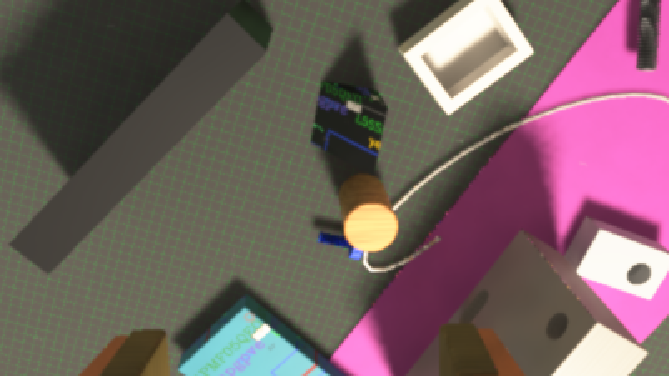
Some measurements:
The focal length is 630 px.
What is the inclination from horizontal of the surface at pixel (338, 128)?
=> 54 degrees
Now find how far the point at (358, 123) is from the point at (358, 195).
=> 0.06 metres
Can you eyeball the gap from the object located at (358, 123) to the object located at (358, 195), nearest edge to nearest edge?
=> 0.02 metres
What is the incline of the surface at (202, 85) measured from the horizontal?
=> 0 degrees
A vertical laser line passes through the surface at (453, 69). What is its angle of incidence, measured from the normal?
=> 0 degrees
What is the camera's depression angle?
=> 69 degrees
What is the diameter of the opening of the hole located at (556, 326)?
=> 0.02 metres
